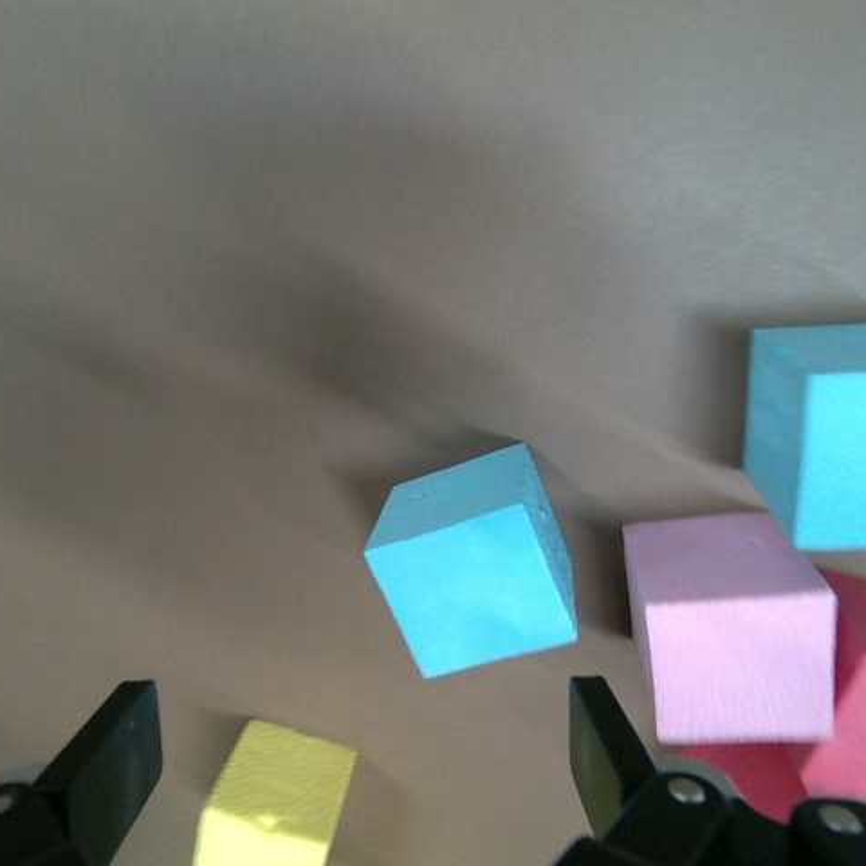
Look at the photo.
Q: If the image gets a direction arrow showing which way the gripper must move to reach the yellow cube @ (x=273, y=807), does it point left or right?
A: Left
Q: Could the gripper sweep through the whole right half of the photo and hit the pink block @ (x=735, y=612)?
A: Yes
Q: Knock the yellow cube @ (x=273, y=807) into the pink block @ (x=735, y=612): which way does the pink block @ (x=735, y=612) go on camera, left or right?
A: Right
